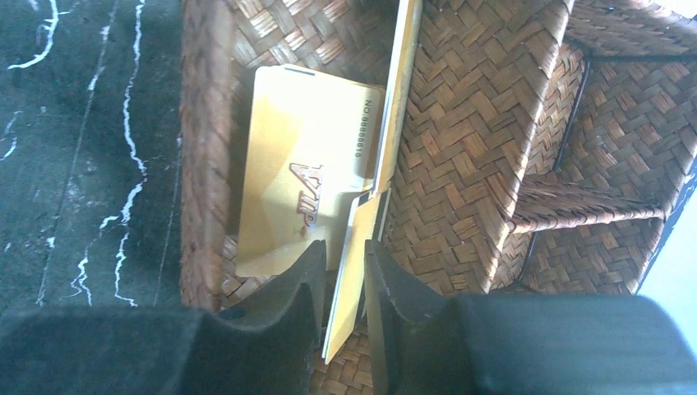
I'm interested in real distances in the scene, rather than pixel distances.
Pixel x=350, y=335 and pixel x=42, y=105 sit about 7.0 in from each other.
Pixel x=264, y=75 and pixel x=206, y=230 sit about 3.1 in from each other.
Pixel x=76, y=221 and pixel x=258, y=197 sit about 2.8 in from each other.
From where the picture was taken, pixel x=42, y=105 is about 4.8 in away.
Seen from the camera, pixel x=350, y=335 lies at a depth of 8.2 in.
Looking through the camera, pixel x=258, y=197 is about 5.9 in away.
The range from the camera to pixel x=359, y=104 is 6.0 in.
Pixel x=206, y=230 has a depth from the camera of 3.4 in.
